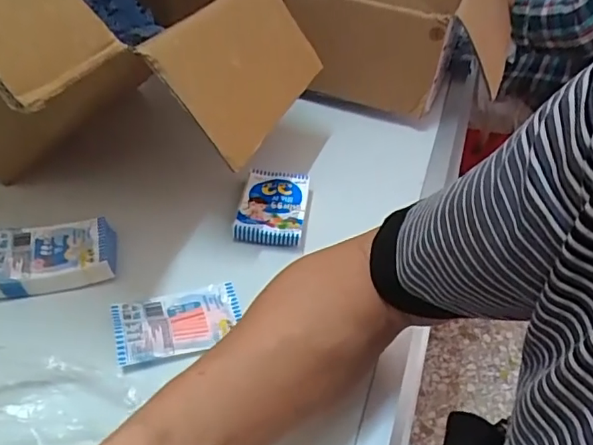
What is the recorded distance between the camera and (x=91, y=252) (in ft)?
1.581

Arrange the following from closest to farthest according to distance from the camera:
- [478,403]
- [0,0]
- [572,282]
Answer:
[572,282], [0,0], [478,403]

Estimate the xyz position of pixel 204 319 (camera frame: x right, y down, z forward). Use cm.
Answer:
(-7.7, 8.2, 45.0)

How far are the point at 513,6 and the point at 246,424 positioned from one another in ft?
3.056

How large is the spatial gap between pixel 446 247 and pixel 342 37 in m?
0.807

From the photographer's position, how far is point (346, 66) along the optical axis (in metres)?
1.137

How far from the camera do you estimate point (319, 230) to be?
0.817 m

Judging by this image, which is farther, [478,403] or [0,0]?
[478,403]

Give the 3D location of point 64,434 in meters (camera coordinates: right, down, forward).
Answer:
(-0.157, 0.144, 0.365)

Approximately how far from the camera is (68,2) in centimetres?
37.8

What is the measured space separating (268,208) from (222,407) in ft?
1.017

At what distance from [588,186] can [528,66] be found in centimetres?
99.9

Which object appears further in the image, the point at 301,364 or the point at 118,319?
the point at 118,319

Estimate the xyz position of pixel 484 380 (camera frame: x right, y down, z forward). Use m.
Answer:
(0.444, 0.372, 1.229)

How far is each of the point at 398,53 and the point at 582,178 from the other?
3.422 feet

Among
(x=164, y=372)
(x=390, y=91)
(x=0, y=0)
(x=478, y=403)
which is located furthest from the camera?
(x=390, y=91)

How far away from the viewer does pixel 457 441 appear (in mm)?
452

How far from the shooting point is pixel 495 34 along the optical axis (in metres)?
0.819

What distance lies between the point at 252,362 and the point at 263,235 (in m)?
0.239

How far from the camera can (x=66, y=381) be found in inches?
15.97

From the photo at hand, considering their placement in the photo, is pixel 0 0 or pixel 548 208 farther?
pixel 0 0

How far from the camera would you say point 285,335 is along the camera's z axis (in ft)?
1.016

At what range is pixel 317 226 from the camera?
31.88 inches
